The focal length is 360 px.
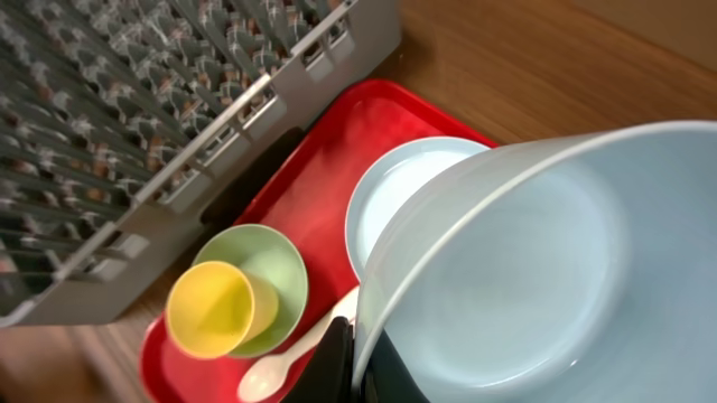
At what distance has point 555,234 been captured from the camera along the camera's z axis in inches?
5.09

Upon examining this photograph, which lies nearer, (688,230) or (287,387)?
(688,230)

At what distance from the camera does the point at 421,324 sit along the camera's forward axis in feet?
0.464

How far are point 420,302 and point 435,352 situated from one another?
21 mm

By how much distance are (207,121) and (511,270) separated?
0.379m

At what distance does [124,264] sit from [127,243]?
2.6 cm

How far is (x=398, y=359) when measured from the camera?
69 mm

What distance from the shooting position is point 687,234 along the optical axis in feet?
0.378

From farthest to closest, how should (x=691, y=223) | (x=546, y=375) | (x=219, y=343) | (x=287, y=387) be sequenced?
(x=287, y=387) → (x=219, y=343) → (x=546, y=375) → (x=691, y=223)

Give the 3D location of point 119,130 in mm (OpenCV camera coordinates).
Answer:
(-287, -86, 438)

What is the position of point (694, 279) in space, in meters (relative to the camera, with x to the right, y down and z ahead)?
(0.112, 0.026, 0.119)

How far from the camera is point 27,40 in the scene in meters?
0.467

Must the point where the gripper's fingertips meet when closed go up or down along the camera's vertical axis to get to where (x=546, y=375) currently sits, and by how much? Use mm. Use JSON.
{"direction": "down", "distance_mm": 32}

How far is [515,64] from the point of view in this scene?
396 millimetres

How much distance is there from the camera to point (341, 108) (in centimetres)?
40.5

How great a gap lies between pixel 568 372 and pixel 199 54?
489 mm

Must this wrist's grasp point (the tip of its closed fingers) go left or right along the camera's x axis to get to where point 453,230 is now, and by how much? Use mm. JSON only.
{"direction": "right", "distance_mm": 20}

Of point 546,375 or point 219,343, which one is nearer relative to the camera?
point 546,375

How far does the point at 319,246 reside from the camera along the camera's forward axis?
1.243ft

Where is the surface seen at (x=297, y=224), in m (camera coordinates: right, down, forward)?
(-0.061, 0.025, 0.389)

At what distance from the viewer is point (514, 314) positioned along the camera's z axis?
0.446ft

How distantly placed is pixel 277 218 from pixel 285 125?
10.0cm

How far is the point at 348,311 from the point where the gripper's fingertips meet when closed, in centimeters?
26.6

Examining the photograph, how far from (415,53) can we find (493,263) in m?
0.346

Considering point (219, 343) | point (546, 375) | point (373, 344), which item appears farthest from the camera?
point (219, 343)

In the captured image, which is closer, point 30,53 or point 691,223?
point 691,223

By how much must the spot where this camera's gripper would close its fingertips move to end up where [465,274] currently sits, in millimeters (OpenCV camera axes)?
(42, -7, 41)
